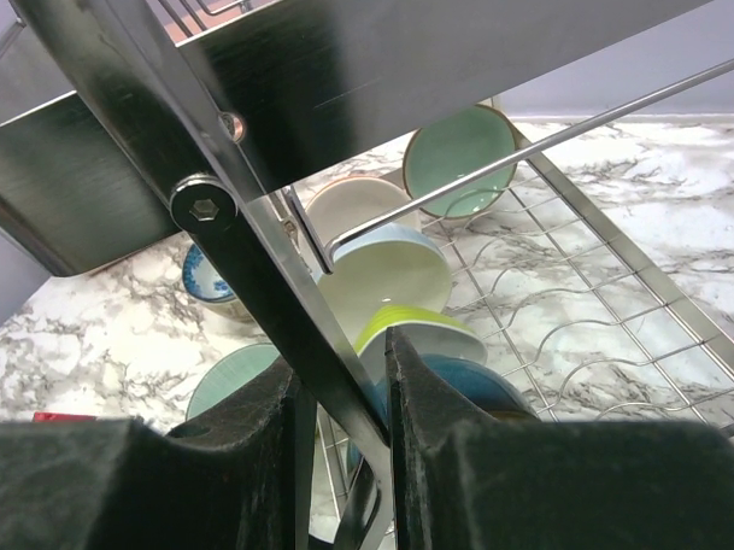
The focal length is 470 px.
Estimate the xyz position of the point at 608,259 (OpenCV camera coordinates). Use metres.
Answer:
(0.238, -0.015, 0.459)

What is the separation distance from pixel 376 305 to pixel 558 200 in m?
0.274

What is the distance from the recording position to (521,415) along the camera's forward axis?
251 millimetres

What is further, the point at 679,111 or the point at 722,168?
the point at 679,111

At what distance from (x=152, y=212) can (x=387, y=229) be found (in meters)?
0.284

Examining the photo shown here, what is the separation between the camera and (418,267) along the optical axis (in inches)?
14.84

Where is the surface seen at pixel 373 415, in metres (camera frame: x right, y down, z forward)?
(0.002, 0.034, 0.116)

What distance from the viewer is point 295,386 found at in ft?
0.327

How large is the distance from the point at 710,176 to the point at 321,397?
545mm

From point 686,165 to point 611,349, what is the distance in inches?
9.96

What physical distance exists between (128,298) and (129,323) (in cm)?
5.2

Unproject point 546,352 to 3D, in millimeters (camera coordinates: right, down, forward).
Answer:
(160, 69, 416)

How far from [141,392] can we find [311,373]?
51.2 centimetres

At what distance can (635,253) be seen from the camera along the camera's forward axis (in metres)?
0.452

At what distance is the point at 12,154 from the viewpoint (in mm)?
84

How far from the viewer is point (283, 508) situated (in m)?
0.086

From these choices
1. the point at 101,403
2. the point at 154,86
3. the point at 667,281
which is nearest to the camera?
the point at 154,86

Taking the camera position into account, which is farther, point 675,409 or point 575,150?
point 575,150

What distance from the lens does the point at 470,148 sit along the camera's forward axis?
45.7cm

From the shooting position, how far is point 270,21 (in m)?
0.075

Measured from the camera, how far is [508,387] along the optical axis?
10.41 inches

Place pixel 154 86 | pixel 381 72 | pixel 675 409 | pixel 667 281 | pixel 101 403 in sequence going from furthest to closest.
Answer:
pixel 101 403, pixel 667 281, pixel 675 409, pixel 381 72, pixel 154 86

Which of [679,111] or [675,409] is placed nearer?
[675,409]
